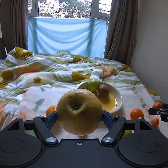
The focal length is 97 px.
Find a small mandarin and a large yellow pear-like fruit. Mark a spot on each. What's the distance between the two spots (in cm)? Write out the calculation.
Small mandarin: pixel (155, 122), depth: about 28.8 cm
Large yellow pear-like fruit: pixel (79, 112), depth: about 11.1 cm
Offset in the image plane: about 32.8 cm
Depth offset = 28.8 - 11.1 = 17.7 cm
Distance = sqrt(offset in the image plane^2 + depth offset^2) = sqrt(32.8^2 + 17.7^2) = 37.3 cm
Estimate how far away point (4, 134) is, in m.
0.05
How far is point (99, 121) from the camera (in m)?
0.12
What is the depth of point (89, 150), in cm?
5.2
